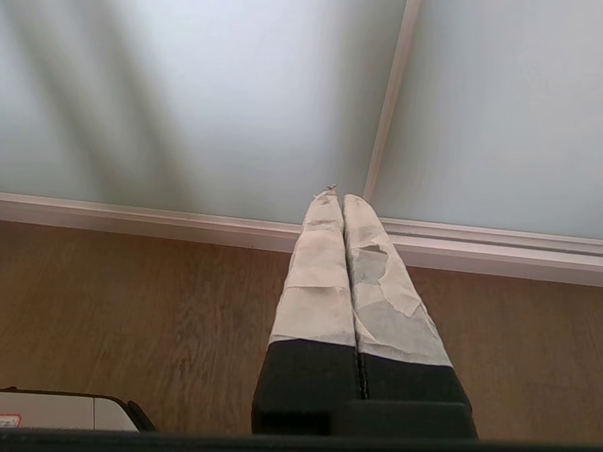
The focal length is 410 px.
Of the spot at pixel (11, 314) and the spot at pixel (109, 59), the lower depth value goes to the spot at pixel (109, 59).
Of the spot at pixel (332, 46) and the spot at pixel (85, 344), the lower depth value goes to the spot at pixel (332, 46).
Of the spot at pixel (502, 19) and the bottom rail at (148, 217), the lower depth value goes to the spot at pixel (502, 19).
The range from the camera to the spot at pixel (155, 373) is seventy-one centimetres.
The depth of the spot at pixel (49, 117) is sixty-three centimetres.
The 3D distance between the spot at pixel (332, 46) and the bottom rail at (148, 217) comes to fifty-two centimetres.
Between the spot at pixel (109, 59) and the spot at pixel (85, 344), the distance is fifty-one centimetres.
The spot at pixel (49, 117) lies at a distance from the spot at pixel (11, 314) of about forty centimetres.
